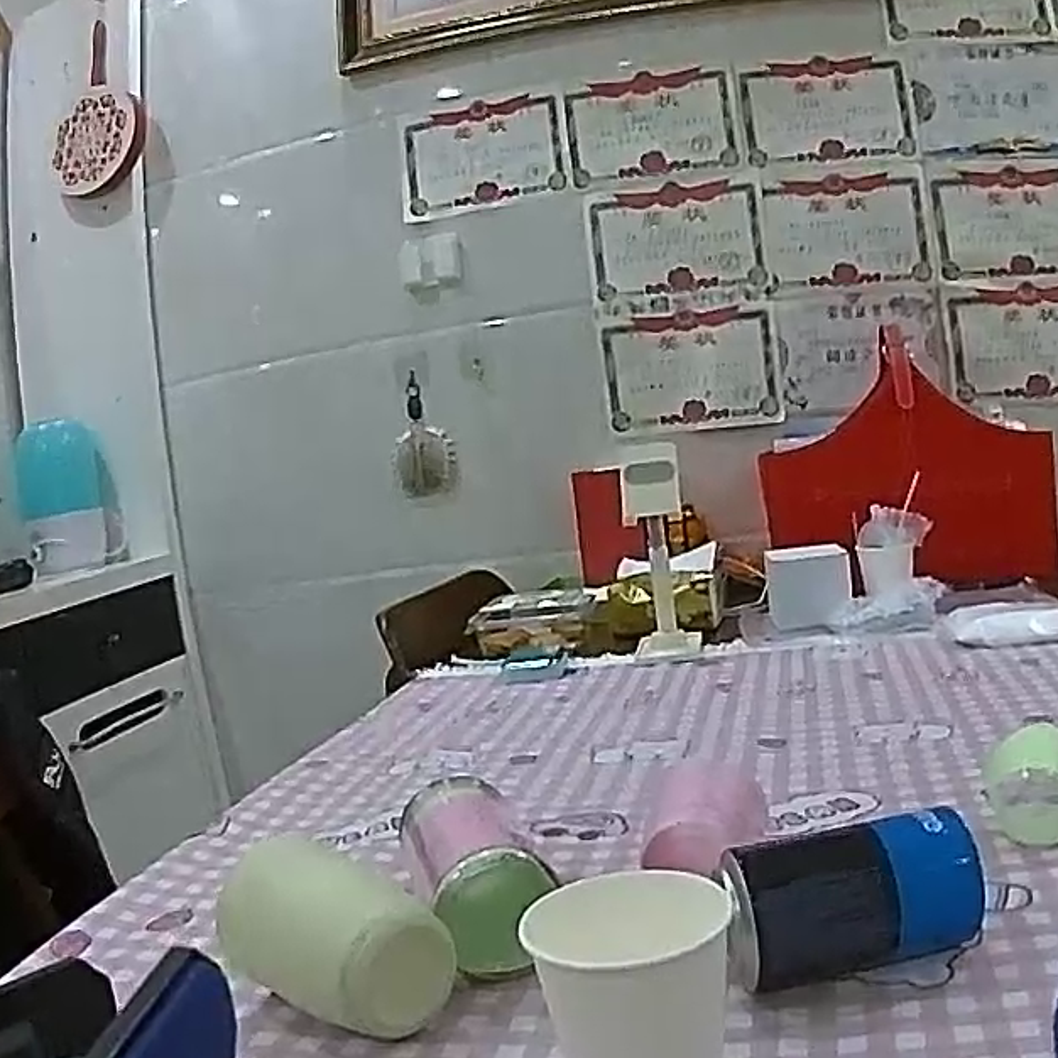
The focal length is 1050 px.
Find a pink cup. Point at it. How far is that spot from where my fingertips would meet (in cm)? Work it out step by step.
Where the fingertips would meet: pixel (650, 954), depth ≈ 12.9 cm
Pink cup: pixel (707, 813), depth ≈ 54.0 cm
Forward = object depth - fingertip depth = 54.0 - 12.9 = 41.1 cm
Right of the fingertips ≈ 3.3 cm
Down from the fingertips ≈ 4.0 cm
Distance = √(forward² + right² + down²) = √(41.1² + 3.3² + 4.0²) = 41.4 cm
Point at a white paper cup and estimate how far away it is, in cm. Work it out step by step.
Location: (622, 1018)
Edge pixels: (548, 1011), (724, 1011)
Apparent size = 724 - 548 = 176 px
Actual size ≈ 5.9 cm
Depth = focal length × actual size / apparent size = 1050 × 5.9 / 176 = 35.2 cm
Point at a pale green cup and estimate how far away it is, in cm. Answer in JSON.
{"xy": [311, 920], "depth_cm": 43.1}
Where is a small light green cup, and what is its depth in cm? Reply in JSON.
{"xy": [1035, 781], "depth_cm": 54.9}
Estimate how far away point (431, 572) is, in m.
1.743
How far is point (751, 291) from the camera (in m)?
1.562
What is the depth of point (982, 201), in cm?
146.8
